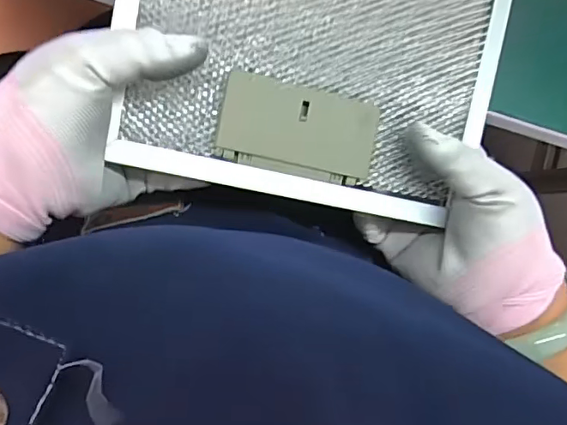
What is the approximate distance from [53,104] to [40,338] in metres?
0.12

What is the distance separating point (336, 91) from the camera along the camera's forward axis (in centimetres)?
28.5

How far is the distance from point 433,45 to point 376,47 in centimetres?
3.6

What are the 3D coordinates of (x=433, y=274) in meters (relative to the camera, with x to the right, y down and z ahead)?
(0.084, 0.035, 0.301)

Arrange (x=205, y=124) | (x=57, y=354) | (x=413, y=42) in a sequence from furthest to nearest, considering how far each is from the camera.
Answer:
(x=413, y=42) > (x=205, y=124) > (x=57, y=354)

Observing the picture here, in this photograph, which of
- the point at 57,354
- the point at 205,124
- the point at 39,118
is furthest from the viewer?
the point at 205,124

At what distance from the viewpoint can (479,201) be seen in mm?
280

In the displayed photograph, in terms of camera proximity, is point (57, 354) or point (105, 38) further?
point (105, 38)

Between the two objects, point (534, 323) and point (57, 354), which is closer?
point (57, 354)

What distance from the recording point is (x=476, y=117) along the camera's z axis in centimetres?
31.3

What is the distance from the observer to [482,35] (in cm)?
31.3

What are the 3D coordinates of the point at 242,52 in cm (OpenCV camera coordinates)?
(-2.1, -8.3, 27.2)

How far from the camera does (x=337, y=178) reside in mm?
288

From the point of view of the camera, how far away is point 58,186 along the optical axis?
9.27 inches

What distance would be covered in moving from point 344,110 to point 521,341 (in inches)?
6.07

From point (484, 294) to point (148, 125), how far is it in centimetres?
19.6

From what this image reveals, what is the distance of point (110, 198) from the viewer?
0.860ft

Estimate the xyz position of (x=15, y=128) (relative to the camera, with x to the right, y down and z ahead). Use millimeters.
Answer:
(-114, -36, 216)

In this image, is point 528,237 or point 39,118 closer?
point 39,118

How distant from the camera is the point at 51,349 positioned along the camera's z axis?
12.9 cm

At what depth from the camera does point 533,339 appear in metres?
0.28
